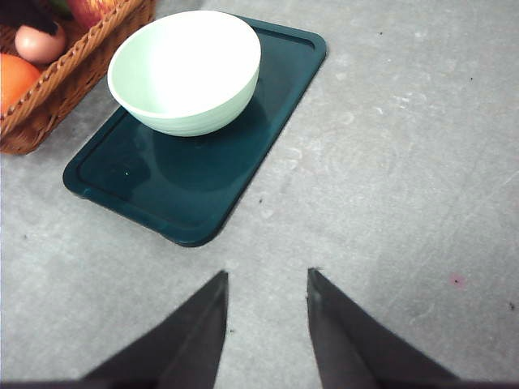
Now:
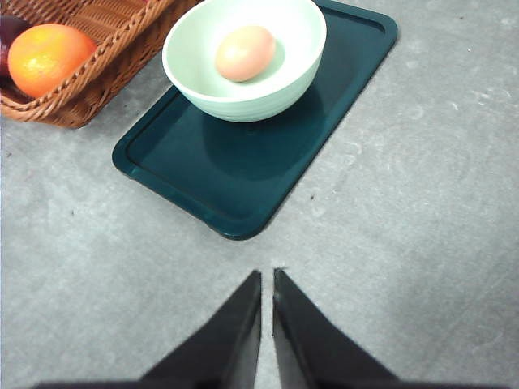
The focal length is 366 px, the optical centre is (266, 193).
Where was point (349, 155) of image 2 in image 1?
[291, 160]
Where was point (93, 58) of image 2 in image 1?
[38, 84]
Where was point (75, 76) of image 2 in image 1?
[20, 102]
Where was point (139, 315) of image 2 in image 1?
[100, 329]
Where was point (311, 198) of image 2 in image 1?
[260, 201]
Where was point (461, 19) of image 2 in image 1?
[380, 34]
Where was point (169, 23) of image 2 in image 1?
[113, 48]
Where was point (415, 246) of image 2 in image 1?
[354, 236]
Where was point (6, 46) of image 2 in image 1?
out of view
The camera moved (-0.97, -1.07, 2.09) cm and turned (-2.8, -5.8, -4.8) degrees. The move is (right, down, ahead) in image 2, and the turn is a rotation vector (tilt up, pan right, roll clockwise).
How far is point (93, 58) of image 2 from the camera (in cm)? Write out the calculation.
In image 1: (38, 84)
Lens distortion: small
Corrected for the turn = (38, 84) rotated by (2.8, 5.8, 4.8) degrees = (93, 54)
Parallax in y = 54 - 58 = -4 px, too small to triangulate
Depth ≈ 30.1 cm
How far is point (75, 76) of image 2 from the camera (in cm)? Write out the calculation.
In image 1: (20, 102)
Lens distortion: small
Corrected for the turn = (20, 102) rotated by (2.8, 5.8, 4.8) degrees = (76, 71)
Parallax in y = 71 - 76 = -5 px, too small to triangulate
Depth ≈ 29.7 cm
